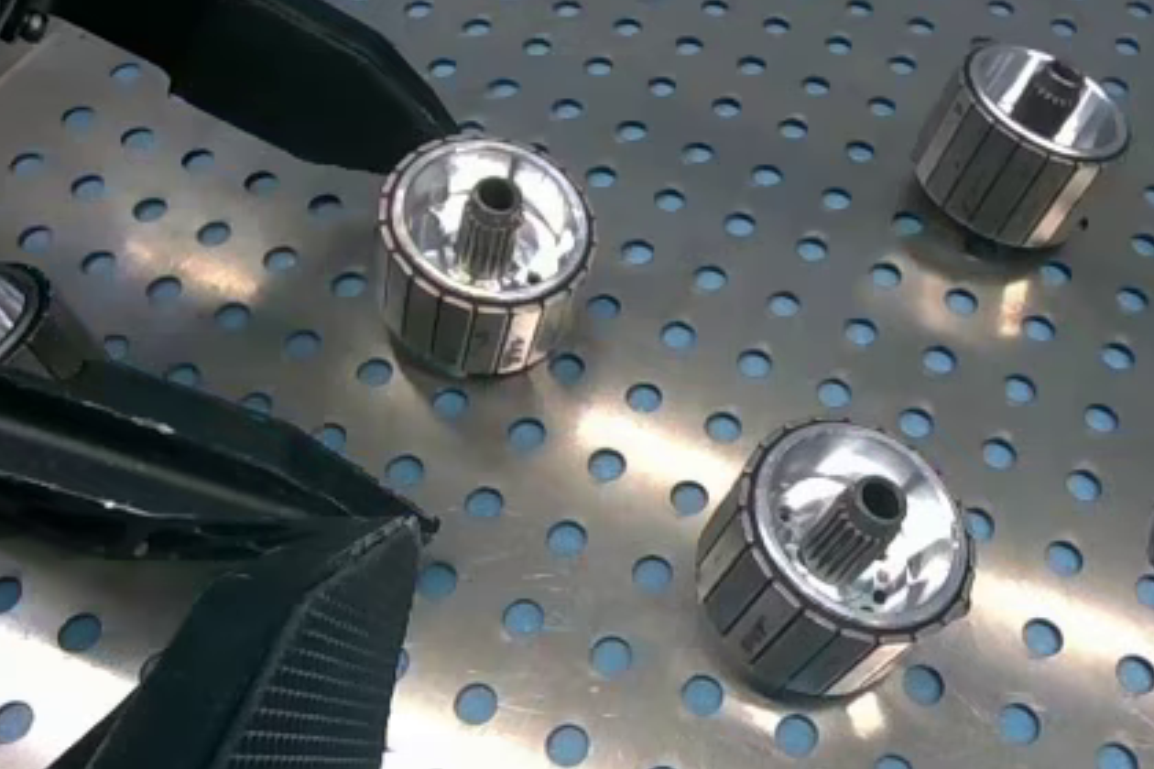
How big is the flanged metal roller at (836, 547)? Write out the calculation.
Physical size ≈ 4.4 cm
Endpoints: (720, 636), (934, 474)
Apparent size = sqrt((934 - 720)^2 + (636 - 474)^2) = 268 px
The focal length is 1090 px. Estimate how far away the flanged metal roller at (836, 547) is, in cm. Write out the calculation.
Depth = focal length * physical size / apparent size = 1090 * 4.4 / 268 = 17.9 cm
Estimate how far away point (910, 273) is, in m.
0.23
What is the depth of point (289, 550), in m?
0.09
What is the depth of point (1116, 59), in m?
0.28
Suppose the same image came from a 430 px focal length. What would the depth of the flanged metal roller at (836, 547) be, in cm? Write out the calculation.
Depth = focal length * physical size / apparent size = 430 * 4.4 / 268 = 7.1 cm
